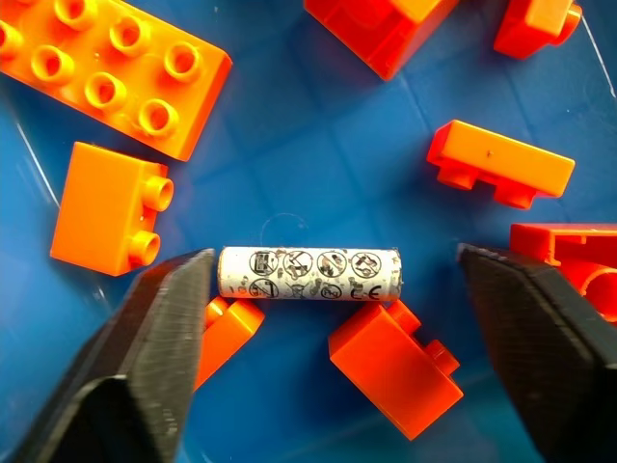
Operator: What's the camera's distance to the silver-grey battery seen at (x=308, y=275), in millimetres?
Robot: 97
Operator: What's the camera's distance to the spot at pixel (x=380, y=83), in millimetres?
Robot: 104
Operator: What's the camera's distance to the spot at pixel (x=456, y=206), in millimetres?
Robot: 106
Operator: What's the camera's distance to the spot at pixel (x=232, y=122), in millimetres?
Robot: 107
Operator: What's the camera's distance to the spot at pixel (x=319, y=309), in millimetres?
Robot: 110
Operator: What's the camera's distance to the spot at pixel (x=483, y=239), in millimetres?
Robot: 106
